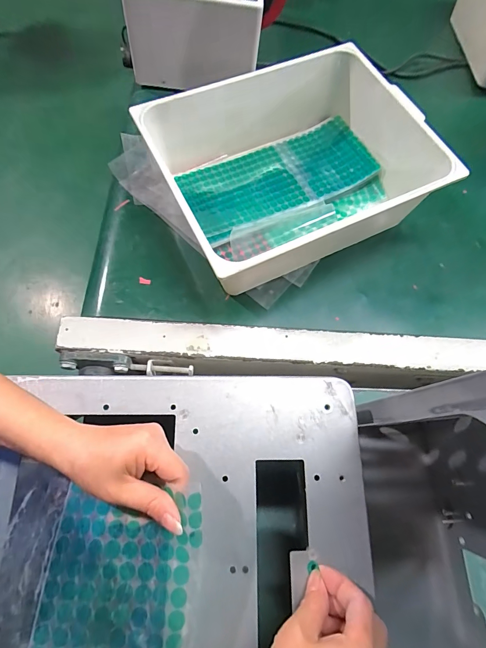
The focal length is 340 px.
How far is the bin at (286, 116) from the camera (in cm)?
50.2
